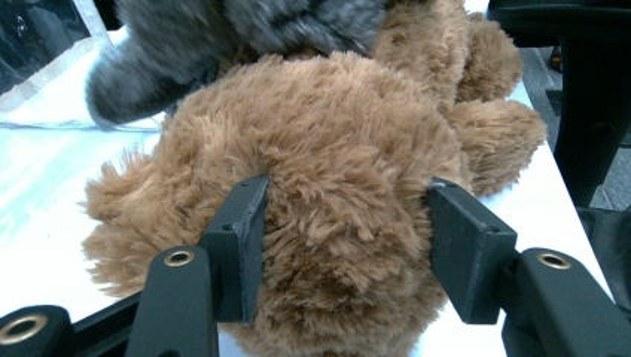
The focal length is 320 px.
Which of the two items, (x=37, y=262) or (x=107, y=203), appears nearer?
(x=107, y=203)

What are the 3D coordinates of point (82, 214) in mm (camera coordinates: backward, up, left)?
(-232, -26, 169)

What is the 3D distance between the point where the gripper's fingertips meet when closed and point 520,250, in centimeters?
12.8

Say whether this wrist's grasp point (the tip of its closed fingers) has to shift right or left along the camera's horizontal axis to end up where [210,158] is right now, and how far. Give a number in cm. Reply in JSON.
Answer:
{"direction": "left", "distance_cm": 4.1}

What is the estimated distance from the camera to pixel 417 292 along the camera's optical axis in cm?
9.6

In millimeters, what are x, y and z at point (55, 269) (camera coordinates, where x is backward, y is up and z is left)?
(-204, -58, 166)

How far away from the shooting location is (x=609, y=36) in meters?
0.285

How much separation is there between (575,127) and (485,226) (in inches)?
16.11

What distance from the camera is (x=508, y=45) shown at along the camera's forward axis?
0.213 metres

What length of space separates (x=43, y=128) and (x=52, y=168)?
0.233ft

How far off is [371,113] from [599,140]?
41.7 centimetres

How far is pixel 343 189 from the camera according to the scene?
88mm

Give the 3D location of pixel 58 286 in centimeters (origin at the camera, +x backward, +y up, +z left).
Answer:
(-19.7, -6.6, 15.8)

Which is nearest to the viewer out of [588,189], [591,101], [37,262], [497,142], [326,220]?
[326,220]

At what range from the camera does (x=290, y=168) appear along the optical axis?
0.091 metres

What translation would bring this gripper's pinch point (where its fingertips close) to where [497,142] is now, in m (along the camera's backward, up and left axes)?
(-0.046, 0.026, -0.081)

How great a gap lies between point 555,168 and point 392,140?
0.604 feet

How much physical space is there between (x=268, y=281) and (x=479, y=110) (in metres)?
0.138

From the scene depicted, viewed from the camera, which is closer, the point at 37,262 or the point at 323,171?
the point at 323,171

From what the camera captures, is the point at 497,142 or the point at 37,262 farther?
the point at 37,262

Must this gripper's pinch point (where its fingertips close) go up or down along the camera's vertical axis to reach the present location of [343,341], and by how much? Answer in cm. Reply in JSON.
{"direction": "down", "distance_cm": 4.0}

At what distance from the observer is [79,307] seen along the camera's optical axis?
18.6 cm

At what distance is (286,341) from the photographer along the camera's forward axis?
93mm

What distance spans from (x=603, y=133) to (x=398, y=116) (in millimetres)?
407

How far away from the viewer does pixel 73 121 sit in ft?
1.001

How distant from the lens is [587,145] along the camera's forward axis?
380 millimetres

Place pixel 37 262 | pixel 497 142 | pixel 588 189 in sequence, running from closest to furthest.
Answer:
1. pixel 497 142
2. pixel 37 262
3. pixel 588 189
